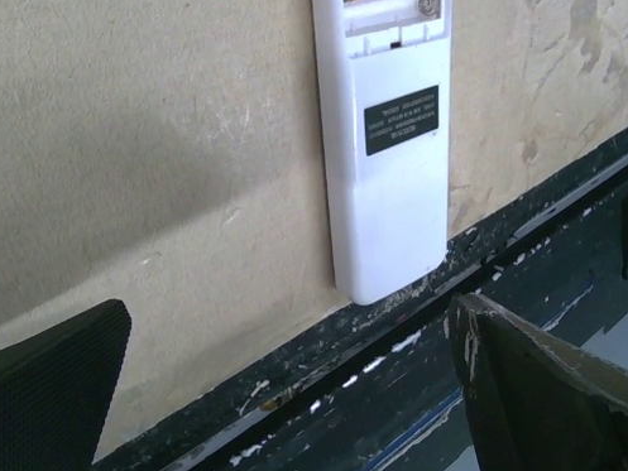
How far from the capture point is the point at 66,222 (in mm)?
154

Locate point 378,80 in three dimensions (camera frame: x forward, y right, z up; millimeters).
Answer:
(180, 22, 52)

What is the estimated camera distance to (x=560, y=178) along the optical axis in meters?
0.312

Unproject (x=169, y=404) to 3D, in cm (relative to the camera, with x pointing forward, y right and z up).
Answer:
(19.8, -5.2, -6.1)

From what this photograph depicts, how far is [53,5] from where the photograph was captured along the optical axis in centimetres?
13.3

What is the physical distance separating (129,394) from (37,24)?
11.9cm

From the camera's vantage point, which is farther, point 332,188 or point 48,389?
point 332,188

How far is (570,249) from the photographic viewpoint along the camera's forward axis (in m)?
0.339

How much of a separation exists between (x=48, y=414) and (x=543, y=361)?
0.091 meters

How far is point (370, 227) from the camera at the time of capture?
203mm

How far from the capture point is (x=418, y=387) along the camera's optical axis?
28.8 cm

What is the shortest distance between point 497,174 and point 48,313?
0.210m

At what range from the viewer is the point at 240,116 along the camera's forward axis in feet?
0.573

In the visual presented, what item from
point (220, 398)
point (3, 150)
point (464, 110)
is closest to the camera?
point (3, 150)

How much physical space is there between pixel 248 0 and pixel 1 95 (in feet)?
0.242

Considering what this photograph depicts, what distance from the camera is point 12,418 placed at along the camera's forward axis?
3.56 inches

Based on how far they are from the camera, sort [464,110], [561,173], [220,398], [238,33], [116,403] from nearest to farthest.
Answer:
[238,33] < [116,403] < [220,398] < [464,110] < [561,173]

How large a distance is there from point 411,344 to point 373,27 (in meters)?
0.159

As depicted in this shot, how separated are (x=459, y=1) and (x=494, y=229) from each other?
12.4cm

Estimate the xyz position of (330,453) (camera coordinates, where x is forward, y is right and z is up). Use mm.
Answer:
(261, 8, -104)

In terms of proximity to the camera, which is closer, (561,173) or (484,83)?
(484,83)

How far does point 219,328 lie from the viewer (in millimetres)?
200

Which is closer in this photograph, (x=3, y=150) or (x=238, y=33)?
(x=3, y=150)
